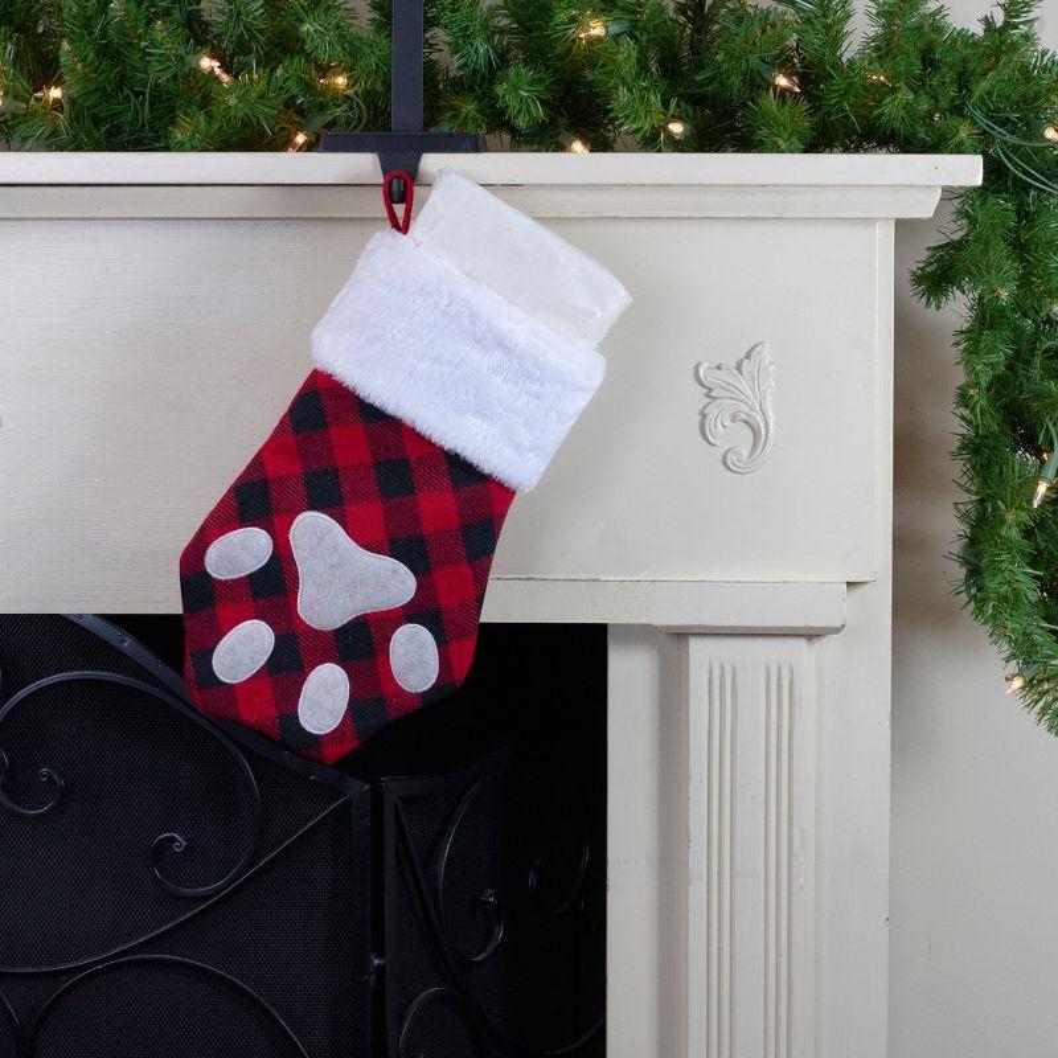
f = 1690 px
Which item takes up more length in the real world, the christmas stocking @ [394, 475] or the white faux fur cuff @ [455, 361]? Looks like the christmas stocking.
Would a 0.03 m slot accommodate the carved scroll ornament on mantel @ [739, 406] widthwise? no
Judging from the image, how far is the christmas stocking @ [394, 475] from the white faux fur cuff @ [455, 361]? They're about 0.10 m apart.
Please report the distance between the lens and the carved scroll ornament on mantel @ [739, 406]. The depth is 1.36 m.
